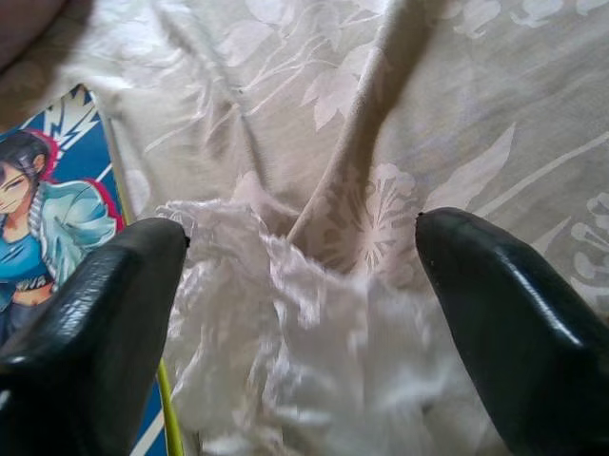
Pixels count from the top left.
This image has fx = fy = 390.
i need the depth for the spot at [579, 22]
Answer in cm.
Its depth is about 19.1 centimetres.
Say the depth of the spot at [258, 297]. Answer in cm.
The depth is 14.3 centimetres.
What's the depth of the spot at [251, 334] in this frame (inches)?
About 5.3 inches from the camera.
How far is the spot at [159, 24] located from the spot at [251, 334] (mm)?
Close to 236 millimetres.
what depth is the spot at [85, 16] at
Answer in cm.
Approximately 29.4 centimetres.
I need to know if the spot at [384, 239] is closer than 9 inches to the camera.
yep
